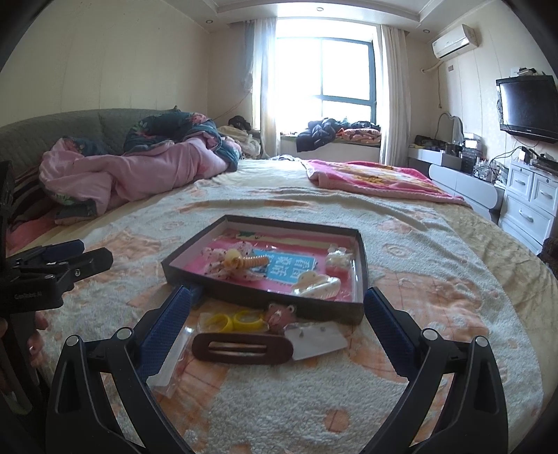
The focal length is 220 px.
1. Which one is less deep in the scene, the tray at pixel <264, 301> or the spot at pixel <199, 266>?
Pretty sure it's the tray at pixel <264, 301>.
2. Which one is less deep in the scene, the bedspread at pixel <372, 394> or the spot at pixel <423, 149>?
Pretty sure it's the bedspread at pixel <372, 394>.
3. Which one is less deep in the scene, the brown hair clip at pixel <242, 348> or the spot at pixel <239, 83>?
Pretty sure it's the brown hair clip at pixel <242, 348>.
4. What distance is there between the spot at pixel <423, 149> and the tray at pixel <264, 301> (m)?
It's about 2.796 m.
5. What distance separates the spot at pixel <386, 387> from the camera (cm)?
14.6 cm, roughly.
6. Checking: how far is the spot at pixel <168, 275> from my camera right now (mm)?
The camera is 299 mm from the spot at pixel <168, 275>.
